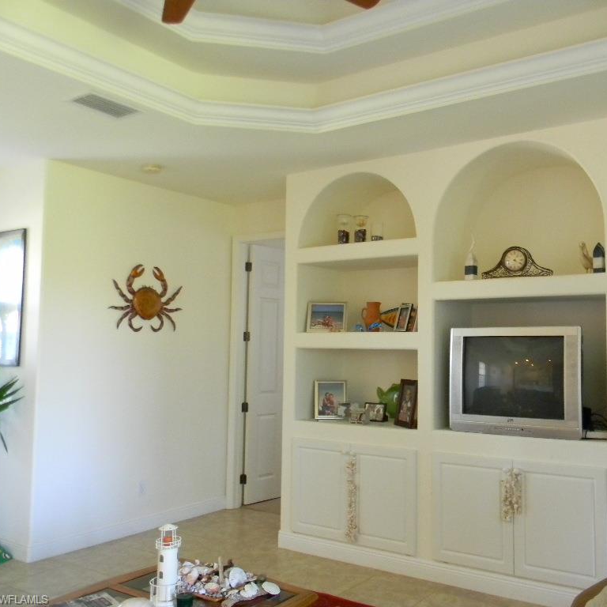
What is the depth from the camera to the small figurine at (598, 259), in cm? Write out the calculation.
Edges: (598, 242), (598, 273)
True size parallel to the image plane ≈ 18.4 cm
Size in pixels = 273 - 242 = 31 px
Focal length ≈ 650 px
Depth = focal length × true size / size in pixels = 650 × 18.4 / 31 = 385.8 cm
